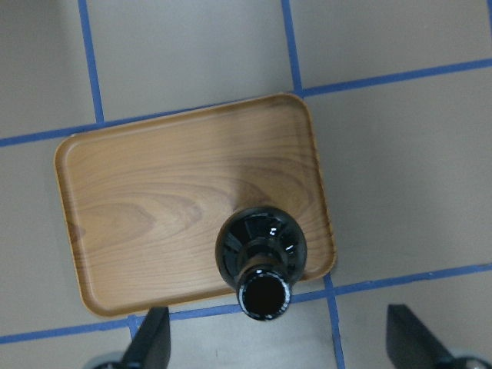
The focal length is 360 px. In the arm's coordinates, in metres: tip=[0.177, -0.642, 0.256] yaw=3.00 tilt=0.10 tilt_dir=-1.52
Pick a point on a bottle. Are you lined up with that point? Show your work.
Bottle: pixel (260, 246)
Where the gripper would land: (270, 280)
Error right in the image: about -0.006 m
Error up in the image: about 0.010 m
Image right, in the arm's axes = (cos(yaw), sin(yaw)) = (cos(3.00), sin(3.00)) = (-0.990, 0.141)
Image up, in the arm's axes = (-sin(yaw), cos(yaw)) = (-0.141, -0.990)
Move = error right * image right + error up * image up = -0.006 * (-0.990, 0.141) + 0.010 * (-0.141, -0.990) = (0.005, -0.011) m
Goal = tip + move = (0.177, -0.642) + (0.005, -0.011) = (0.182, -0.653) m
Distance to move = sqrt(0.005^2 + (-0.011)^2) = 0.012 m
Lined up (within 0.02 m)? 0.012 < 0.02, so yes
